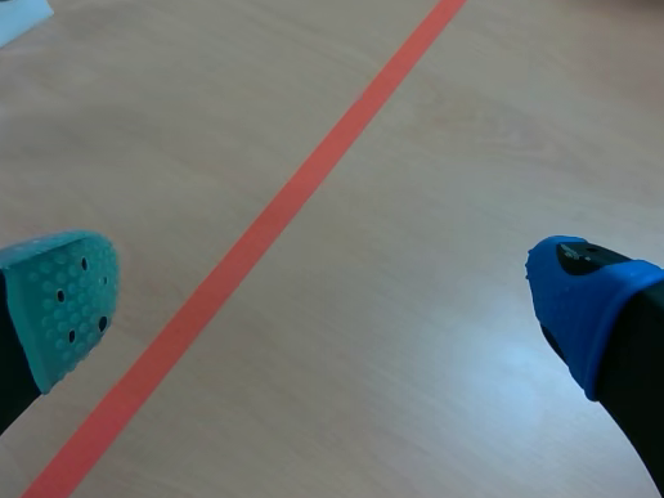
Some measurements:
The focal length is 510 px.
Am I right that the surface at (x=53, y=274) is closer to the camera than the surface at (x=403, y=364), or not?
Yes.
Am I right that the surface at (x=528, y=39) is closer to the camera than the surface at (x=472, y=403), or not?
No.
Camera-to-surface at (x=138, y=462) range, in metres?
The distance from the camera to the surface at (x=138, y=462) is 0.273 m.
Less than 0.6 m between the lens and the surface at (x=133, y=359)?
Yes.
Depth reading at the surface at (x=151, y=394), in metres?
The surface at (x=151, y=394) sits 0.290 m from the camera.
